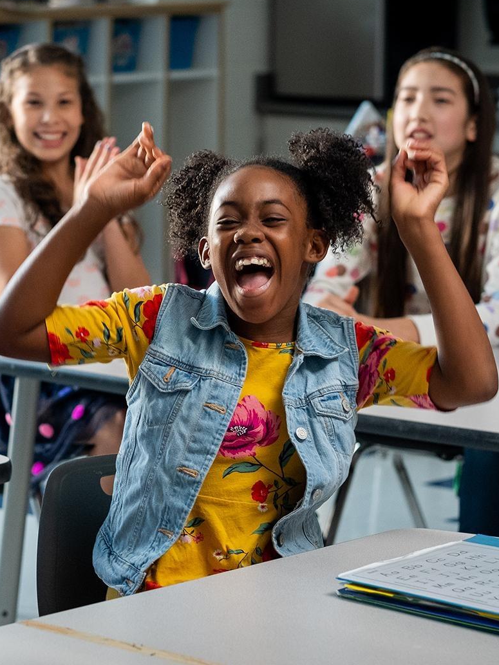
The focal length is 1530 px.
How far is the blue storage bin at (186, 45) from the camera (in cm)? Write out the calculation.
Edges: (185, 15), (182, 69)
Physical size ≈ 23.4 cm
Size in the image = √((185 - 182)² + (69 - 15)²) = 54 px
Distance = focal length · physical size / size in the image = 1530 · 23.4 / 54 = 663.0 cm
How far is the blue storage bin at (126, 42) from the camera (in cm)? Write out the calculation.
Edges: (127, 18), (122, 72)
Physical size ≈ 22.8 cm
Size in the image = √((127 - 122)² + (72 - 18)²) = 54 px
Distance = focal length · physical size / size in the image = 1530 · 22.8 / 54 = 646.0 cm
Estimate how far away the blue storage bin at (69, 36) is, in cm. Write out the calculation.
Edges: (52, 38), (89, 38)
Physical size ≈ 15.1 cm
Size in the image = 89 - 52 = 37 px
Distance = focal length · physical size / size in the image = 1530 · 15.1 / 37 = 624.4 cm
